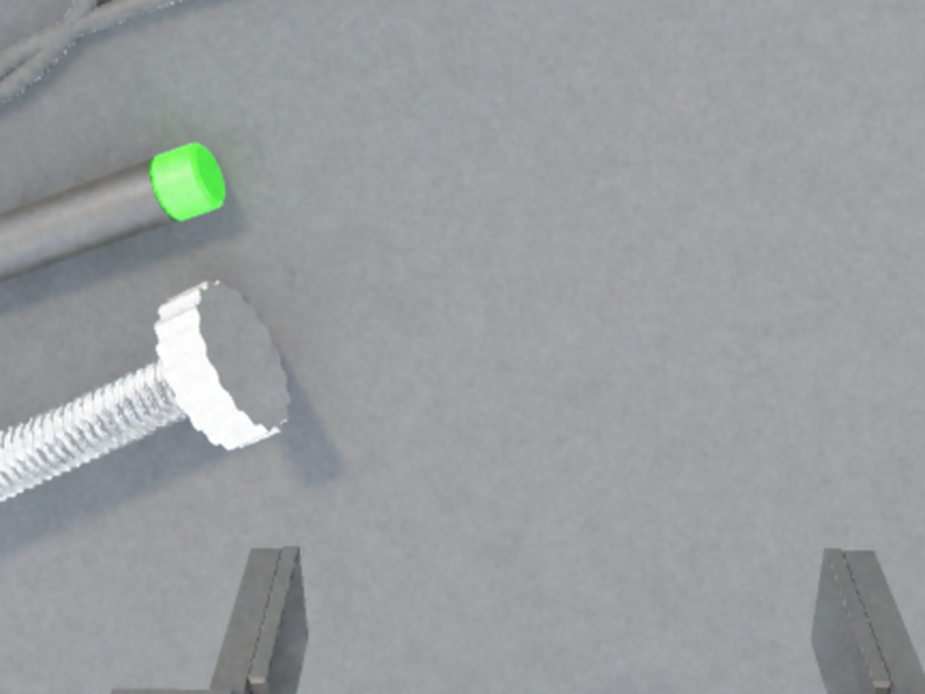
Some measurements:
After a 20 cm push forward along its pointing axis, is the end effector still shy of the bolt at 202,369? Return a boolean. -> false
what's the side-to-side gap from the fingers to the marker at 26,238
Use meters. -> left by 0.117
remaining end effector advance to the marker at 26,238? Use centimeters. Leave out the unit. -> 12.1
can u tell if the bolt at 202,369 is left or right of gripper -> left
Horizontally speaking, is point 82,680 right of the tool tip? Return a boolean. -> false
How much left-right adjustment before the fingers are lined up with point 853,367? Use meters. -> right by 0.077
